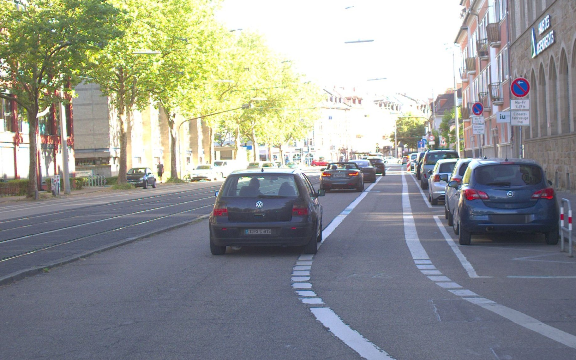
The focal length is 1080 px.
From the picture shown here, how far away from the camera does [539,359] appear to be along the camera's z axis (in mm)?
8173

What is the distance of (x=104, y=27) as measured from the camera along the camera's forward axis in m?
49.9

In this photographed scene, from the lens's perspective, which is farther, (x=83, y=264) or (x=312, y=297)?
(x=83, y=264)

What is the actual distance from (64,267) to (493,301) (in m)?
6.57

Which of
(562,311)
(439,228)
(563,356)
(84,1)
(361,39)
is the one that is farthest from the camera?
(361,39)

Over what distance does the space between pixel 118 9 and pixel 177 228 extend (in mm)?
27978

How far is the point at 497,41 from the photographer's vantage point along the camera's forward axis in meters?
66.0

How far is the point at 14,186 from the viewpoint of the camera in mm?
58755

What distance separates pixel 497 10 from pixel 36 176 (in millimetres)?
28865

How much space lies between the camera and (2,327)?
995 centimetres

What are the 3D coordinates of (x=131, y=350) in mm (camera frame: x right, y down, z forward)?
(-1266, 1370, 8782)

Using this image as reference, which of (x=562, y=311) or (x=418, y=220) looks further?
(x=418, y=220)

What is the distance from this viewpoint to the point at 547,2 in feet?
138

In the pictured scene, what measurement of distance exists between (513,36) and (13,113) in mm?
29462

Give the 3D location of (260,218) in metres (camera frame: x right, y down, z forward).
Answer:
(-0.42, 0.57, 16.21)

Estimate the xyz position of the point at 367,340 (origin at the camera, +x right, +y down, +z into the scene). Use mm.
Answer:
(660, 1325, 8994)

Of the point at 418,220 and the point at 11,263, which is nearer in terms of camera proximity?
the point at 11,263

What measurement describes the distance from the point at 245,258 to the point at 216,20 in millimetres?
57390

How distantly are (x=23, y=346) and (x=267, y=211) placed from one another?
7.61 m

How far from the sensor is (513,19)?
5479 cm

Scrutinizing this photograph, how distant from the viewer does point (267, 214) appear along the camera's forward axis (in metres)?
16.2

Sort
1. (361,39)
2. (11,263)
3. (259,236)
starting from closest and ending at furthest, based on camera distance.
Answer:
(11,263), (259,236), (361,39)

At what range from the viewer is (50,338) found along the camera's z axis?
9195 mm
